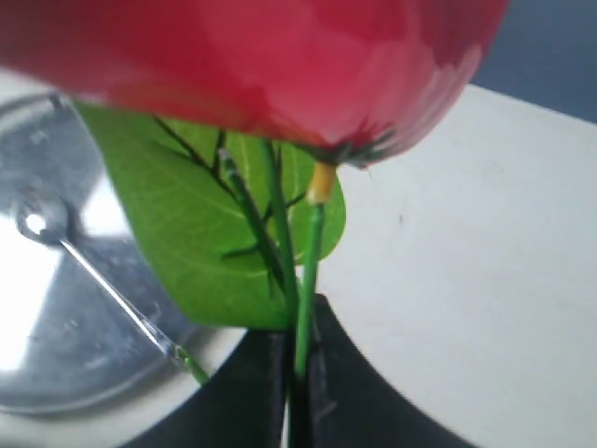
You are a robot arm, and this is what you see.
How far are the point at column 57, row 387 and the point at column 287, row 336 from each other? In cm, please. Number only. -> 30.2
Estimate the camera's range to the point at column 513, row 284. In cm, please. Number only. -> 39.5
Is the point at column 57, row 387 set back farther from the camera than the point at column 36, row 161? -> no
closest to cam between the point at column 287, row 336 and the point at column 484, row 296? -> point at column 287, row 336
